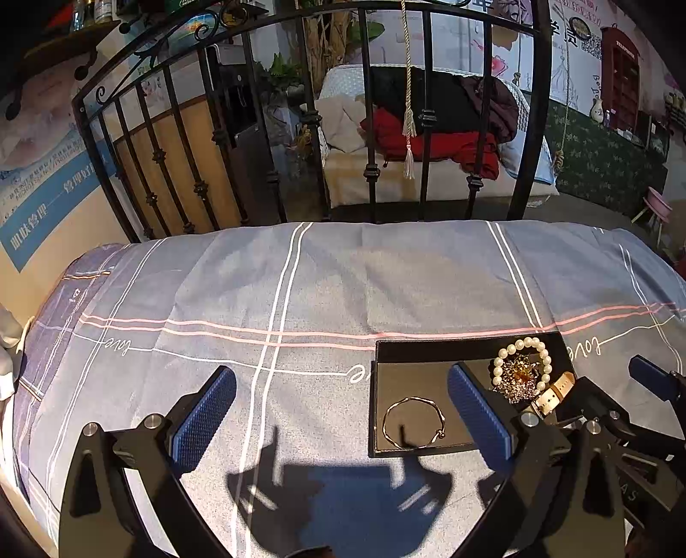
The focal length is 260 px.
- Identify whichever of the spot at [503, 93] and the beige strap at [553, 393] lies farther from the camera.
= spot at [503, 93]
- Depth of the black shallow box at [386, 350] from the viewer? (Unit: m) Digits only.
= 0.229
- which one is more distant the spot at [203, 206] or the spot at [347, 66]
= spot at [347, 66]
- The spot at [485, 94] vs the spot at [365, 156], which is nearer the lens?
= spot at [485, 94]
